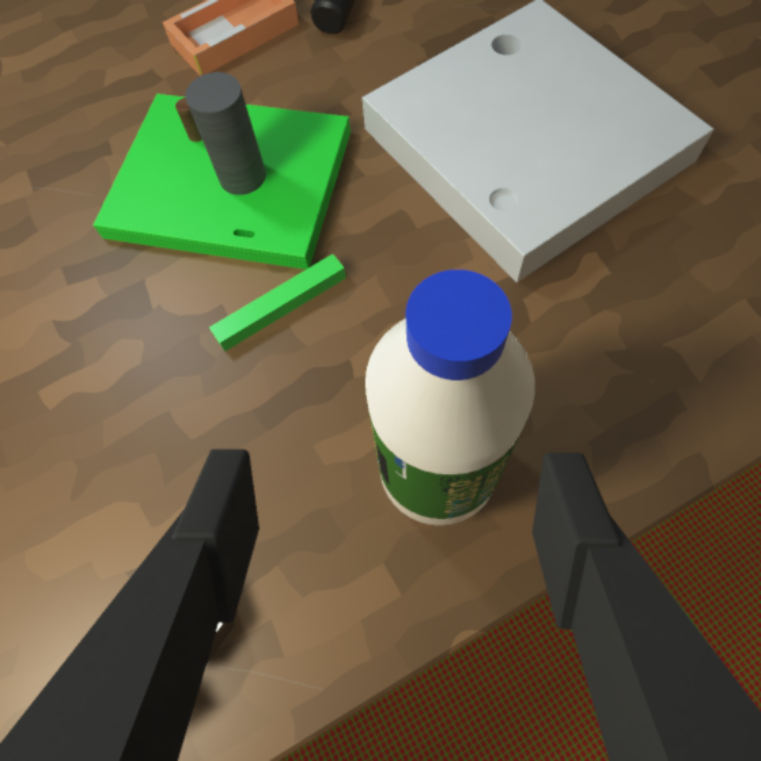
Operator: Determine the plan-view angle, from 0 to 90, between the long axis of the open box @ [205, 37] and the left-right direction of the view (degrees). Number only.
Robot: 37
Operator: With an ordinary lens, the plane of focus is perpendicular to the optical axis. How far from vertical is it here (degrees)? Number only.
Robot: 66
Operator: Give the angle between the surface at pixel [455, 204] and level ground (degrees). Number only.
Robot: 90
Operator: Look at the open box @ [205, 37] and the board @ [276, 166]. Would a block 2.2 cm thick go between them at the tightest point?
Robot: yes
